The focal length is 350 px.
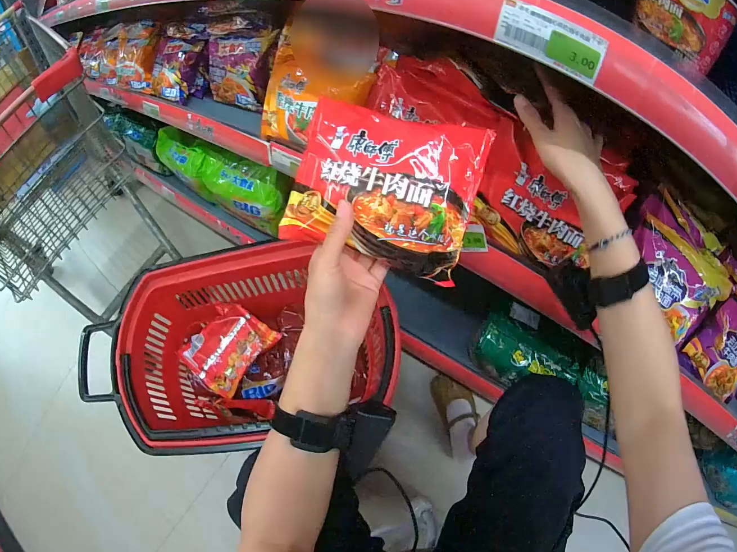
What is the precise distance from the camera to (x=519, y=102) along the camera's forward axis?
0.295m

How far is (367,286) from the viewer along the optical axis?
0.342 metres

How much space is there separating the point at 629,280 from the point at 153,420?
643mm

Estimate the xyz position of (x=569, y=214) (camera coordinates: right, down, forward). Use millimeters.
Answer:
(225, -66, 334)

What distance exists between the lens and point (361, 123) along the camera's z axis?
30.2cm

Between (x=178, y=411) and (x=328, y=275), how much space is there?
0.462 metres

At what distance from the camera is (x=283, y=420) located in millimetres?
277

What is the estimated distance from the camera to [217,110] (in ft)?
1.709

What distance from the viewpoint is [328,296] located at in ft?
0.966

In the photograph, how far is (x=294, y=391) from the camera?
0.936ft

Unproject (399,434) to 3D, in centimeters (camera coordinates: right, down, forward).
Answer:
(7.5, 35.9, 72.6)

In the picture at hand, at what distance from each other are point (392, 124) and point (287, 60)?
0.823ft

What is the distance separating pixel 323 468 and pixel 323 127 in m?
0.322

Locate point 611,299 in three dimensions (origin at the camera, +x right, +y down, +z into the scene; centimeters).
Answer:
(21.4, 2.1, 24.9)

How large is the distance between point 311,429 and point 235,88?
1.757ft

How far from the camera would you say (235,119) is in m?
0.511

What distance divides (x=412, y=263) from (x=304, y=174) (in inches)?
5.41

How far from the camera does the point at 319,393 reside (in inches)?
11.10
